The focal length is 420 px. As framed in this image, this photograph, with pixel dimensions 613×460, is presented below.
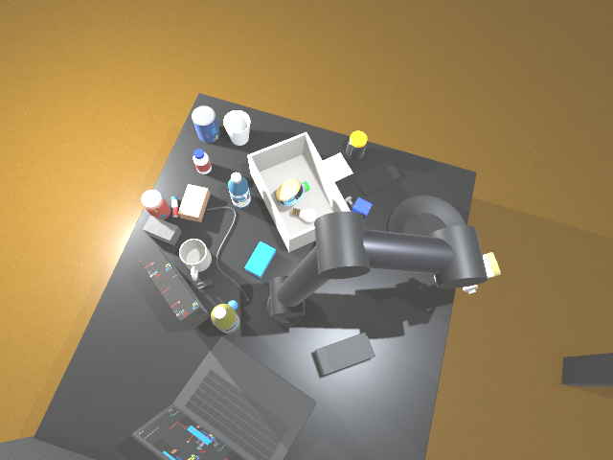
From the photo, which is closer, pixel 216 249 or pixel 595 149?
pixel 216 249

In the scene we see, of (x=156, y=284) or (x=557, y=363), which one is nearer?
(x=156, y=284)

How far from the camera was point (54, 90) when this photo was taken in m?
2.27

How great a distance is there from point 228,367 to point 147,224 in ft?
1.58

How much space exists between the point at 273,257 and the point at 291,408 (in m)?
0.43

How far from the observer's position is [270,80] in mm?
2355

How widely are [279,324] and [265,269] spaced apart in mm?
171

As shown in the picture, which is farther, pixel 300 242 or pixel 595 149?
pixel 595 149

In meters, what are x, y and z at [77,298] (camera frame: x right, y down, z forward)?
(-1.035, 0.309, 1.899)

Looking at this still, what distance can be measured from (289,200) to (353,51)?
1577 millimetres

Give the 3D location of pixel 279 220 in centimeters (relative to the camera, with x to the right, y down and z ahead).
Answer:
(-7.9, -2.6, 122.3)

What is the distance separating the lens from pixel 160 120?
2.24m

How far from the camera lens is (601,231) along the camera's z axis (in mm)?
2131

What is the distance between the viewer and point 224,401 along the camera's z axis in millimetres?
1139

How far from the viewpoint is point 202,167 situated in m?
1.34

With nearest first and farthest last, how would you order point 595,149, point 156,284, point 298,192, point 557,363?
point 156,284 < point 298,192 < point 557,363 < point 595,149

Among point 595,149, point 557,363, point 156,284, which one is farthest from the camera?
point 595,149

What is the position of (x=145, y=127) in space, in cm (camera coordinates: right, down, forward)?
(-84.9, -53.7, 221.6)

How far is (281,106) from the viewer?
229.9 centimetres

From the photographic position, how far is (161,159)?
2.16 m

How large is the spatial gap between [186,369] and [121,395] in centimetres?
18.1

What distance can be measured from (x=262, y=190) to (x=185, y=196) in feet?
0.81

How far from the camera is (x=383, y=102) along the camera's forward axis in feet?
7.68
